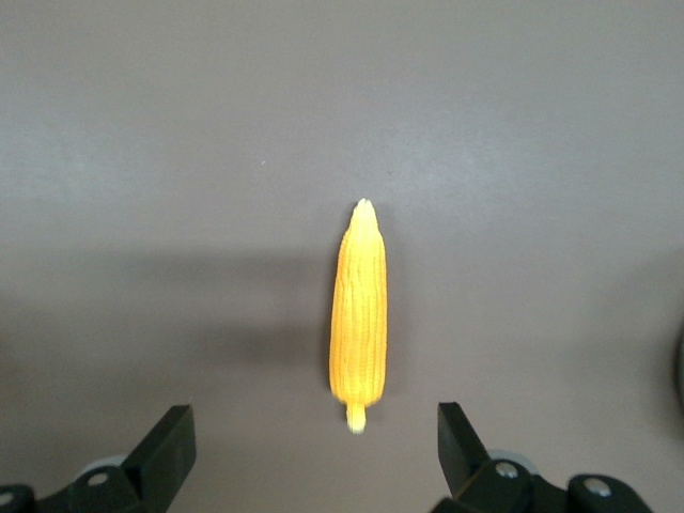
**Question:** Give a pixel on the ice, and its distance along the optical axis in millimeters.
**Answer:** I can't spot any ice.

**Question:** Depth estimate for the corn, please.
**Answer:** About 336 mm from the camera.

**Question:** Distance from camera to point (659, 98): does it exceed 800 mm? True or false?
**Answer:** False.

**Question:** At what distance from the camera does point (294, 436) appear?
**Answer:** The depth is 396 mm.

